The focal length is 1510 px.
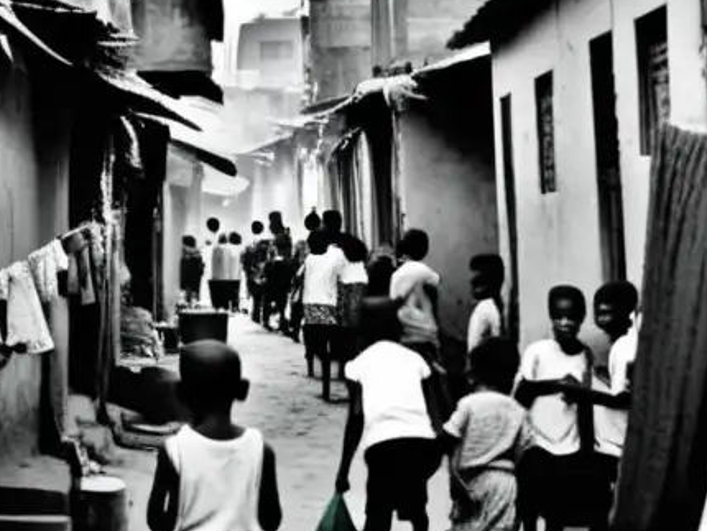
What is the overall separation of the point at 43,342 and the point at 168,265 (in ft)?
55.1

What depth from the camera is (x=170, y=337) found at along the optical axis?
70.3 feet

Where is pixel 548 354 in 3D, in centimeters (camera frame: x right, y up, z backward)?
(111, -51, -880)

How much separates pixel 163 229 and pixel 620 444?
54.0ft

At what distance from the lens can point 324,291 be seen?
16.9 metres

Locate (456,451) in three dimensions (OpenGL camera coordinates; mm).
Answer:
(572, -1045, -8535)

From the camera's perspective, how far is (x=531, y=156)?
15.1 metres

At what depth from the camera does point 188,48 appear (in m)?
18.3

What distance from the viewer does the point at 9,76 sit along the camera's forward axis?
11.6m

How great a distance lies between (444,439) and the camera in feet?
28.1

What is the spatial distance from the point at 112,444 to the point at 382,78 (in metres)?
9.15

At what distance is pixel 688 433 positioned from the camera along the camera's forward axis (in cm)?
757

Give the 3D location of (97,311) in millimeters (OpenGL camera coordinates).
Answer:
(-2579, -464, -15045)

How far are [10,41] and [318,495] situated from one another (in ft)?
14.6

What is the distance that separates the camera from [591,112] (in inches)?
501

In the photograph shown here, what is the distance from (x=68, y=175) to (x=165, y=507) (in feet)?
30.7

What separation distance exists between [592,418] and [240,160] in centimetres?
4850

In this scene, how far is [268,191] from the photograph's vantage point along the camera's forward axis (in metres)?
52.1
